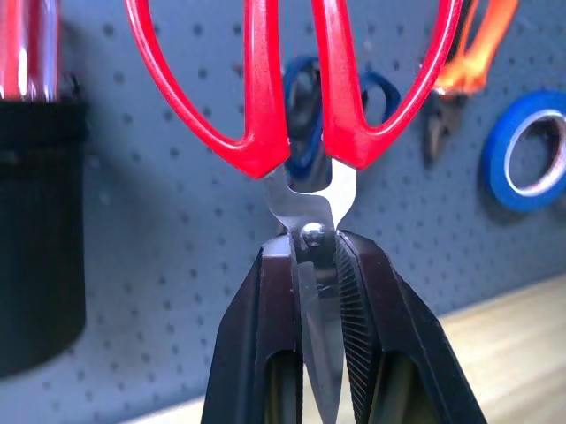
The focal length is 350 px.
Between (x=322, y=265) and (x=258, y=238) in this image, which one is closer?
(x=322, y=265)

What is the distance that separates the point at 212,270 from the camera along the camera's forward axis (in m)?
0.265

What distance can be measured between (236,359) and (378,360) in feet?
0.082

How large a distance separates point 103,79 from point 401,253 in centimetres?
27.1

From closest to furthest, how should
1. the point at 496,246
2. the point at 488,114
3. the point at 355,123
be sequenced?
the point at 355,123, the point at 488,114, the point at 496,246

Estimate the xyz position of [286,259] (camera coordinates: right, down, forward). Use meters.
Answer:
(0.001, 0.011, 0.082)

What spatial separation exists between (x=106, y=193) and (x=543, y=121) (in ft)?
1.191

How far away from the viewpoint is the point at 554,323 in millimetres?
370

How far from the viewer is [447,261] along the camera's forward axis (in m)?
0.347

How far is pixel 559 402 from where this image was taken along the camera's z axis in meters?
0.308

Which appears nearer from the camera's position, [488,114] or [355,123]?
[355,123]

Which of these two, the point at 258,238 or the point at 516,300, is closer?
the point at 258,238

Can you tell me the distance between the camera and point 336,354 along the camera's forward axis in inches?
3.99

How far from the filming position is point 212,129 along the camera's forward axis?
9.5 centimetres

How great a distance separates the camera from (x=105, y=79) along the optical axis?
0.652 ft

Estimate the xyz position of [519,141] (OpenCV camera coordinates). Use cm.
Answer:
(21.8, -6.7, 31.4)

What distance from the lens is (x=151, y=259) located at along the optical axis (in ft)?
0.805

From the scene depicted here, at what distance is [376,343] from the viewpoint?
0.202ft

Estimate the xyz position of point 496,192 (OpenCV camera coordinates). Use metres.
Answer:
(0.195, -0.021, 0.313)

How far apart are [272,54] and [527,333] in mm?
413

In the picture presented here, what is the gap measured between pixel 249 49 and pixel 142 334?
0.245 m

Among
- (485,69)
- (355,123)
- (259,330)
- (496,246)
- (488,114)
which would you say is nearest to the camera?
(259,330)

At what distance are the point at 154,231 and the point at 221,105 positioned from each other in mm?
97
